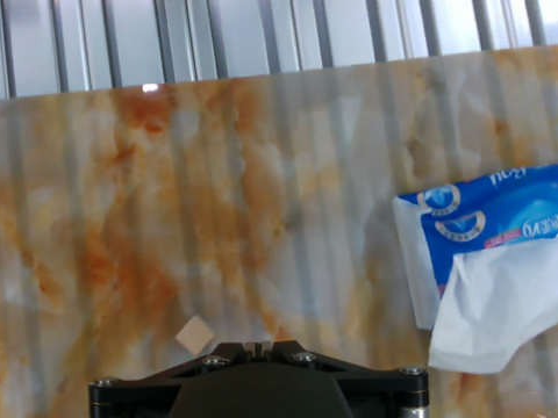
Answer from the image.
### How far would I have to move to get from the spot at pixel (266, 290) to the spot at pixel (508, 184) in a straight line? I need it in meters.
Around 0.183m

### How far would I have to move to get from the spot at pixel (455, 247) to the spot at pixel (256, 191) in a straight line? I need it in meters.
Around 0.144m

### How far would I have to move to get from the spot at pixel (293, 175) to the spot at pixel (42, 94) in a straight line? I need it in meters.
Around 0.200m

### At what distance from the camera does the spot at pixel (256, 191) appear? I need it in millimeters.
Around 391mm

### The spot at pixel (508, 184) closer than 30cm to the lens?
No

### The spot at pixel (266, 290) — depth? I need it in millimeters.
Around 385mm

